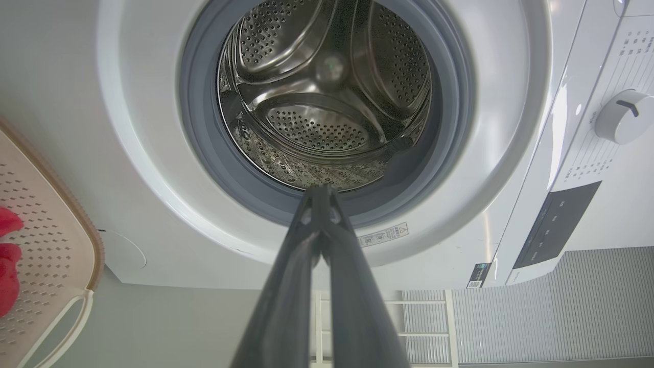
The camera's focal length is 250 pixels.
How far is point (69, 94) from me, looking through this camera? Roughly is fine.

29 centimeters

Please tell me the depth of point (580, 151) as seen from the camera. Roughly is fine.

29 centimeters

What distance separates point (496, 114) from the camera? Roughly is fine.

28 centimeters

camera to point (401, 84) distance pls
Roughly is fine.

62 centimeters

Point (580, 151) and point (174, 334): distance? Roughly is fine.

95 centimeters

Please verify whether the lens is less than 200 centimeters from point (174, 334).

Yes

